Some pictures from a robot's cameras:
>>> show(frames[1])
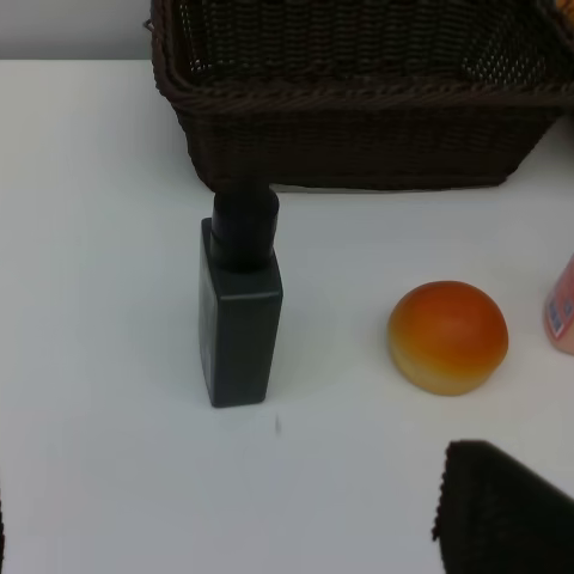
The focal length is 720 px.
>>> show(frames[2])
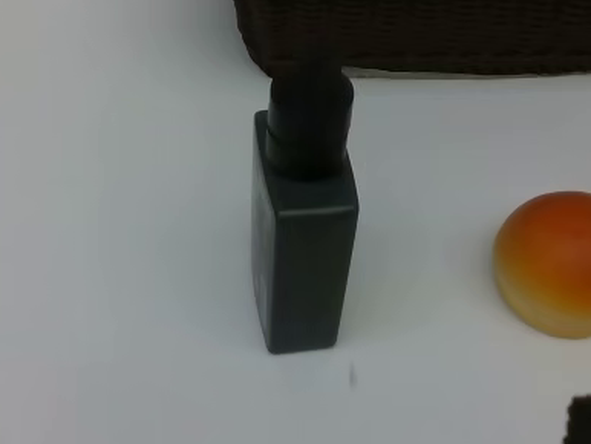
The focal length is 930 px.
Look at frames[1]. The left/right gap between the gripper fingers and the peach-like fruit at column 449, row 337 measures 139mm right.
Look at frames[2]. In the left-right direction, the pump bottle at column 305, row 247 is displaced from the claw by 19mm right.
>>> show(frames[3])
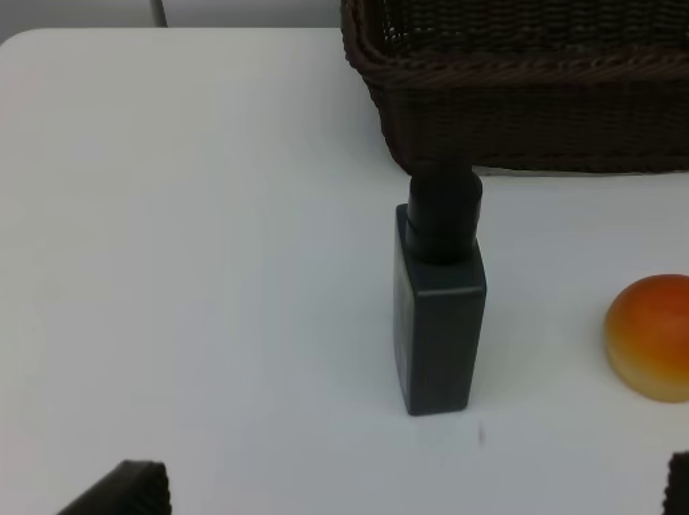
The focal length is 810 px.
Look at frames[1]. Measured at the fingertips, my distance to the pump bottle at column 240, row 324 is 236mm.
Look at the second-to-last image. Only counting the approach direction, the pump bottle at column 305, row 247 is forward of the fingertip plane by 220mm.
